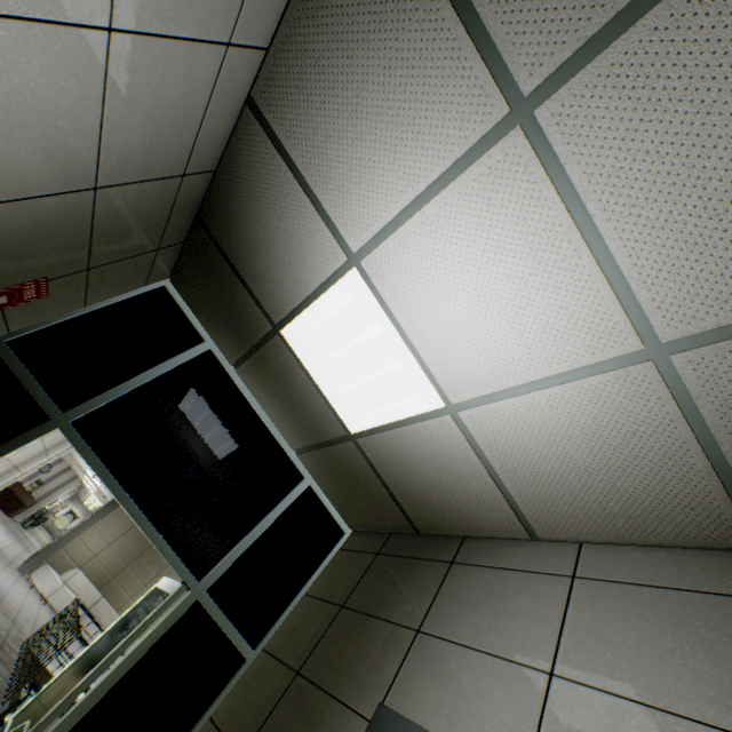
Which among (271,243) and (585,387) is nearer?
(585,387)

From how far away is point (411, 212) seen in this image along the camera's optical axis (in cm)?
169

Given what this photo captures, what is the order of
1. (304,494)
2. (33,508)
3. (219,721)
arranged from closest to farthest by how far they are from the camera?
1. (219,721)
2. (304,494)
3. (33,508)

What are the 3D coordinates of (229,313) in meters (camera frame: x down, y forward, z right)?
(-0.43, 3.02, -1.13)

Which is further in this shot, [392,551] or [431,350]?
[392,551]

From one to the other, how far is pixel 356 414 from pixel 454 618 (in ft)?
4.48

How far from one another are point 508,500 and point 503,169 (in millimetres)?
1803

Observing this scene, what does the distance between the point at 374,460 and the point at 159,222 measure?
7.41 ft

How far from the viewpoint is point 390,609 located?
2471 millimetres

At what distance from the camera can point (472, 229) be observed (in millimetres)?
1551

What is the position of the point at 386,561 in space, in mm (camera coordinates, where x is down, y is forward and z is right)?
(1575, 2955, 162)

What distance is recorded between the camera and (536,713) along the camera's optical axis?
58.9 inches

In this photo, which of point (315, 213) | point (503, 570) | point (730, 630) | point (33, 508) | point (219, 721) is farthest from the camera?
point (33, 508)

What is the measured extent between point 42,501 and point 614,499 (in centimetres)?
2877

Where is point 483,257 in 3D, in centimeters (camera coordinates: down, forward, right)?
(-47, 158, 51)

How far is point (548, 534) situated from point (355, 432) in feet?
4.66

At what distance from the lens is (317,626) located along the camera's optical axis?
2756 mm

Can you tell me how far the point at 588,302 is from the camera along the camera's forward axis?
1.43m

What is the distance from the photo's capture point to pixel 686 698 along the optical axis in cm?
128

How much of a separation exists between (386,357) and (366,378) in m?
0.26

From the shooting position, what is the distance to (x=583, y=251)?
1.36 metres

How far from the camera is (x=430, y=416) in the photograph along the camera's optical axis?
226cm

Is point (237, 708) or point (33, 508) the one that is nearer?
point (237, 708)
